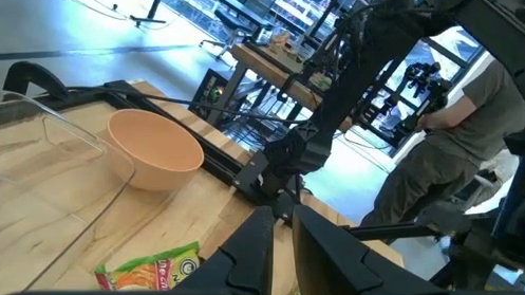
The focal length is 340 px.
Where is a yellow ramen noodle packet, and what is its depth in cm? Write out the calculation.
Location: (151, 273)
Opposite edges: (100, 285), (197, 262)
Size in pixels = sqrt((197 - 100)**2 + (285 - 262)**2) = 100 px
Real size ~ 10.4 cm
Depth = focal length * real size / size in pixels = 340 * 10.4 / 100 = 35.4 cm
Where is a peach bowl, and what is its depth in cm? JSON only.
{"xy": [161, 146], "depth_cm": 57.0}
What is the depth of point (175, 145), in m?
0.570
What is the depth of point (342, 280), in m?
0.064
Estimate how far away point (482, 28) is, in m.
0.392
